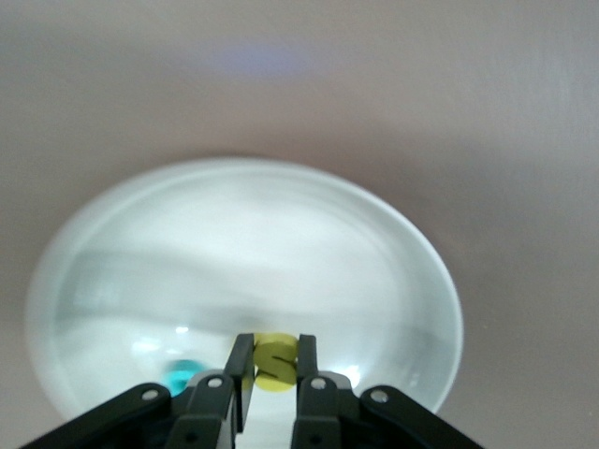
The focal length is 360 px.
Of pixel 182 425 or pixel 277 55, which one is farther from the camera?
pixel 277 55

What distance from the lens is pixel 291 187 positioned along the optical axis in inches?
6.16

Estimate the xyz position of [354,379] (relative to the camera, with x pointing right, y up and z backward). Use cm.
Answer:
(3.0, -8.7, -20.5)

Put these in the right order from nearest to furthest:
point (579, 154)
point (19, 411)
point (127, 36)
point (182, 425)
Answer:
point (182, 425) → point (127, 36) → point (579, 154) → point (19, 411)

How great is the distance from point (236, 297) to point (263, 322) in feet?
0.066

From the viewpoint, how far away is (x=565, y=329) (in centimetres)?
20.1

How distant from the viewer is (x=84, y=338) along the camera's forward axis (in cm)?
18.2

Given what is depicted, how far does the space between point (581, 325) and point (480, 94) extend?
145 millimetres

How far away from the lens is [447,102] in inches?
6.06

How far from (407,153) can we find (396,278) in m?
0.060

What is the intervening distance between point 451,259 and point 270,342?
100 millimetres

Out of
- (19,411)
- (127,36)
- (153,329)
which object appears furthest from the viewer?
(19,411)

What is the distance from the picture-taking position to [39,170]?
161 millimetres

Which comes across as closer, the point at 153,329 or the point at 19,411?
the point at 153,329

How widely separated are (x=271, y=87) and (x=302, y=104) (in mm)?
14

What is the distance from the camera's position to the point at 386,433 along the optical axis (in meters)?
0.100

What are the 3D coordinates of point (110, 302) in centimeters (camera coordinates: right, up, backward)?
(-9.6, -3.9, -18.1)

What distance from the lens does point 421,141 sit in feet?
0.525

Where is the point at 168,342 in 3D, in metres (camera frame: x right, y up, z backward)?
(-0.072, -0.063, -0.195)

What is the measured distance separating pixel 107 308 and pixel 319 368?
11.7 cm

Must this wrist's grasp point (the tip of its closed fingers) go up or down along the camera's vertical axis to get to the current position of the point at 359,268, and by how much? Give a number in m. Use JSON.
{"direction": "up", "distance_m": 0.039}

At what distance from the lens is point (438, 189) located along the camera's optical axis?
169 millimetres

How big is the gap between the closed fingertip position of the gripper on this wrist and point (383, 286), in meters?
0.062

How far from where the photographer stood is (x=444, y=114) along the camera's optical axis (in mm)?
156

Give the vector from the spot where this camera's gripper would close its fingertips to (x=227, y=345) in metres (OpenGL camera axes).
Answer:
(-0.029, -0.005, -0.033)

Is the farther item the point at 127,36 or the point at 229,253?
the point at 229,253

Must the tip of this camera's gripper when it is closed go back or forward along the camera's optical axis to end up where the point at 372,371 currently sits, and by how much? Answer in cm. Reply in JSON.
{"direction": "forward", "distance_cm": 4.0}
